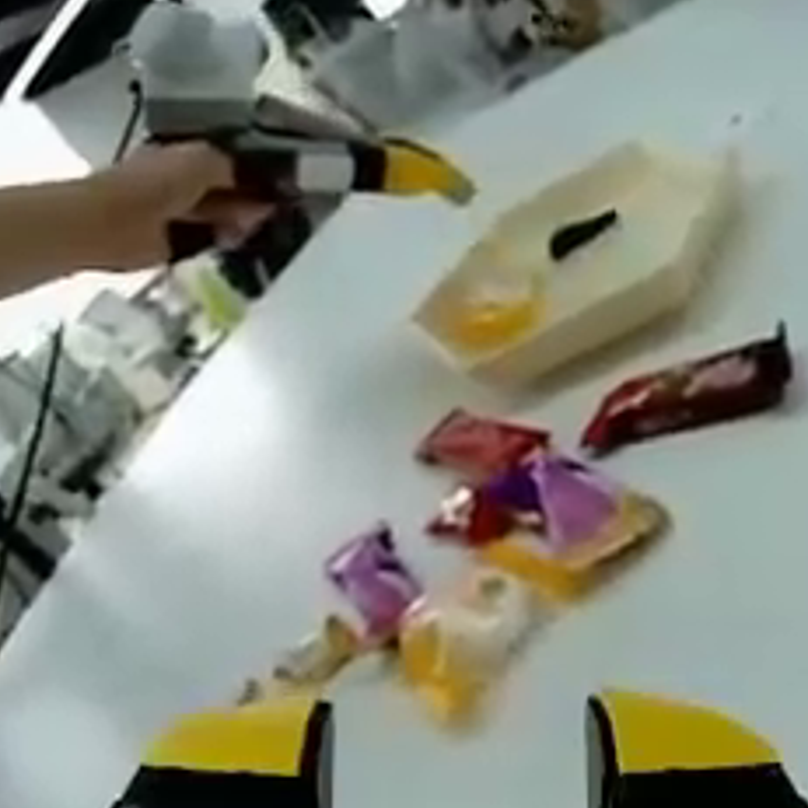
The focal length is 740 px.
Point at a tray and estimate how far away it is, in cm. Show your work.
Pixel: (512, 313)
Edge pixels: (434, 343), (736, 180)
Size in the image = sqrt((736 - 434)^2 + (343 - 180)^2) = 343 px
True size ≈ 19.2 cm
Depth = focal length * true size / size in the image = 740 * 19.2 / 343 = 41.4 cm
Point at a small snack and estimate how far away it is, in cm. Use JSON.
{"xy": [732, 383], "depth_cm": 26.1}
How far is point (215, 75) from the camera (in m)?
0.369
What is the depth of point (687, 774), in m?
0.079
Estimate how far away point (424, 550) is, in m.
0.323
